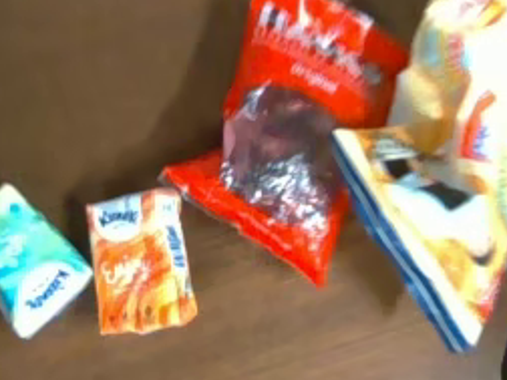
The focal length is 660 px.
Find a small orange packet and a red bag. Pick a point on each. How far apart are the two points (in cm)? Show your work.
Small orange packet: pixel (143, 262), depth ≈ 36.3 cm
Red bag: pixel (288, 125), depth ≈ 38.0 cm
Gap across the image ≈ 11.2 cm
Depth gap = 38.0 - 36.3 = 1.7 cm
Total distance = √(gap across the image² + depth gap²) = √(11.2² + 1.7²) = 11.3 cm
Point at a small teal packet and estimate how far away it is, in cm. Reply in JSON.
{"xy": [17, 258], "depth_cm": 36.3}
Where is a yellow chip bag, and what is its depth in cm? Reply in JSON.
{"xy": [479, 163], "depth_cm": 33.9}
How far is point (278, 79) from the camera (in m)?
0.39
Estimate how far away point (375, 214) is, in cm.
34.9
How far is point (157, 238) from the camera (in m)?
0.36
